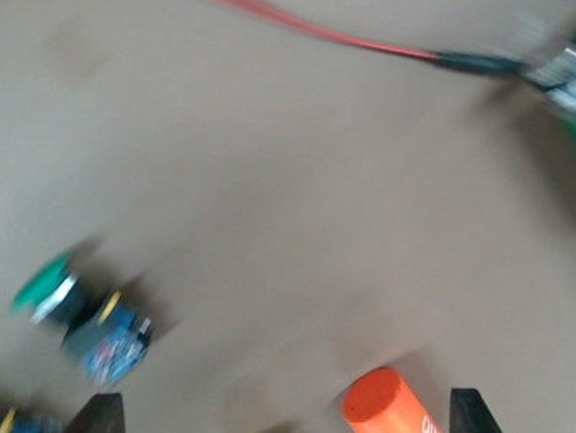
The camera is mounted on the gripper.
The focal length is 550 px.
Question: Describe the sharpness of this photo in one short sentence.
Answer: The photo is blurry, with visible motion blur on several objects.

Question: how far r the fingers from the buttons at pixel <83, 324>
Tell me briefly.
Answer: The buttons at pixel <83, 324> is 8.2 inches away.

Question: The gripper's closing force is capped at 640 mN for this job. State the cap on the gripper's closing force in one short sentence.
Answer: The closing force is capped at 640 mN.

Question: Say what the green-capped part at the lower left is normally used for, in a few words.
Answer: Pressing to switch a circuit

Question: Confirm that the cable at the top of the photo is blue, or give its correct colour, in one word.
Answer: Red

